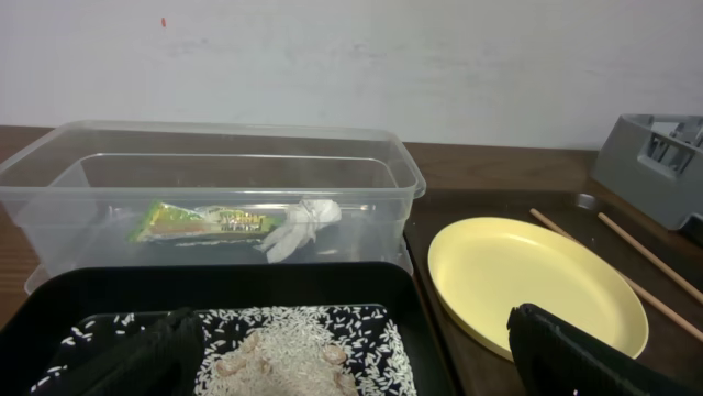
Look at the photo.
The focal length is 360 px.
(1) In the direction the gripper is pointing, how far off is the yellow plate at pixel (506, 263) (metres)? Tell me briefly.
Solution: 0.225 m from the fingertips.
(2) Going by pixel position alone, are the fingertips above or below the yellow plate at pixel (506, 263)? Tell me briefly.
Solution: In the image, the fingertips are below the yellow plate at pixel (506, 263).
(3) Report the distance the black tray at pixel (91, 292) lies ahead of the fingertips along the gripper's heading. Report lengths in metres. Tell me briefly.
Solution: Something like 0.133 m.
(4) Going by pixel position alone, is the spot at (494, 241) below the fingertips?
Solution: No.
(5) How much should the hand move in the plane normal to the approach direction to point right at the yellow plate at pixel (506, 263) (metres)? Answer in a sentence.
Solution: Move 0.155 m to the right and 0.146 m down.
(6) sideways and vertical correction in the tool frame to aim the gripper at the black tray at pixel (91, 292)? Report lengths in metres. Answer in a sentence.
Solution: In the gripper's own frame, pointing the fingers straight at the black tray at pixel (91, 292) calls for a shift of 0.194 m to the left and 0.105 m down.
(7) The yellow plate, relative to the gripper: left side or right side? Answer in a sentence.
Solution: Pretty sure it's right.
